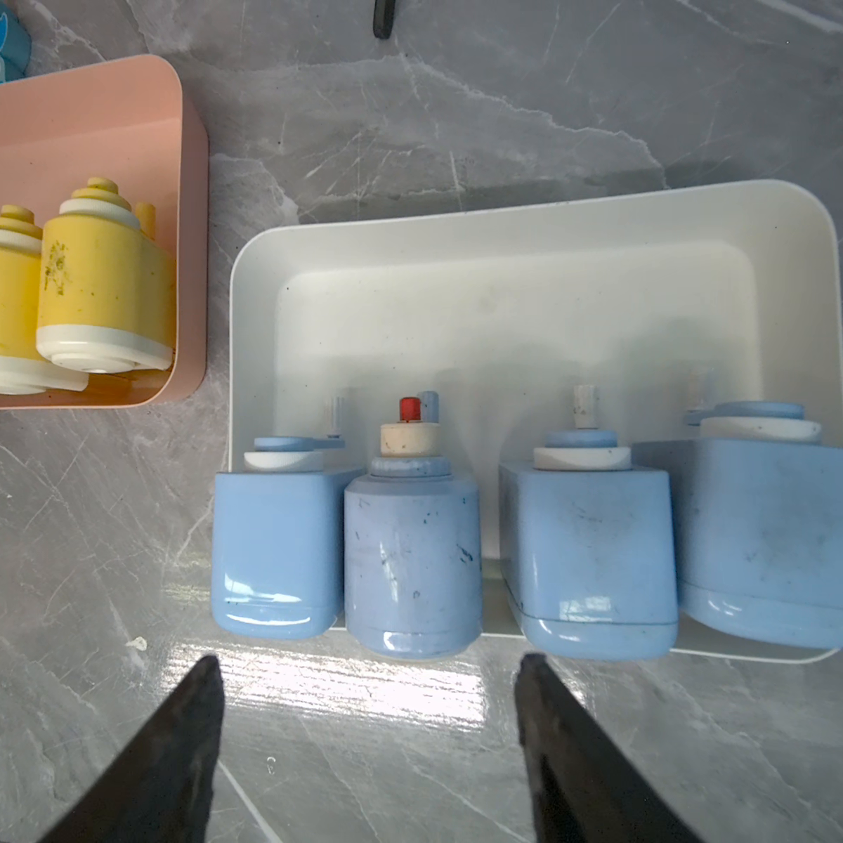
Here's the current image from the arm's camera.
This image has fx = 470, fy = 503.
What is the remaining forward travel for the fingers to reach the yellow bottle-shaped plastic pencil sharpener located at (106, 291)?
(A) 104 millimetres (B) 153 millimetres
(B) 153 millimetres
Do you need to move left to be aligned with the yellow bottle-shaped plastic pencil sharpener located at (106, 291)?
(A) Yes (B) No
(A) Yes
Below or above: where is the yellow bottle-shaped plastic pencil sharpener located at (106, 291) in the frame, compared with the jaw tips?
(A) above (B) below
(A) above
